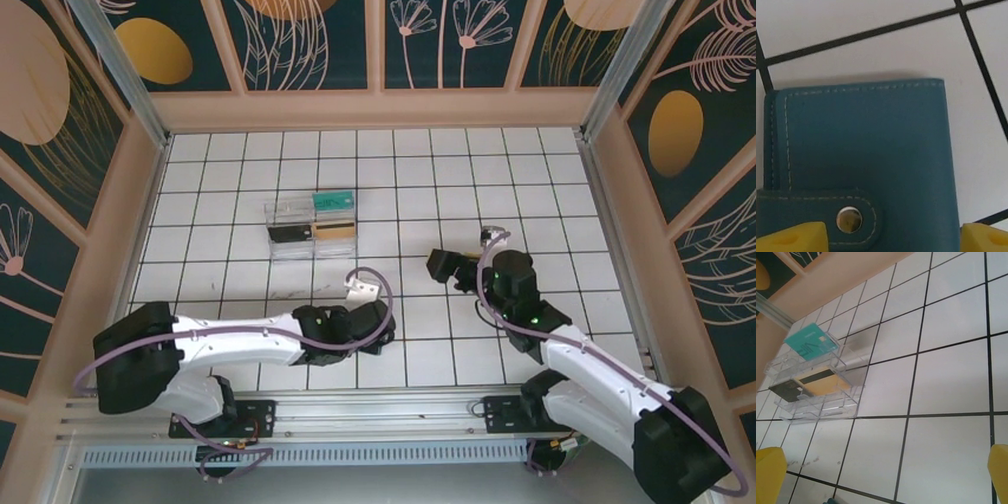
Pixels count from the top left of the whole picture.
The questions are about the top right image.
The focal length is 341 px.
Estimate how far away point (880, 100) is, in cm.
14.6
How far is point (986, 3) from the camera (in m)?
0.17
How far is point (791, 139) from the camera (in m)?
0.14
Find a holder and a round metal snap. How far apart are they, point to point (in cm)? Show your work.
Holder: pixel (865, 156), depth ≈ 14.2 cm
Round metal snap: pixel (847, 219), depth ≈ 13.3 cm
Gap in the image plane ≈ 2.5 cm
Depth gap = 14.2 − 13.3 = 0.9 cm
Distance = √(gap in the image plane² + depth gap²) = √(2.5² + 0.9²) = 2.7 cm
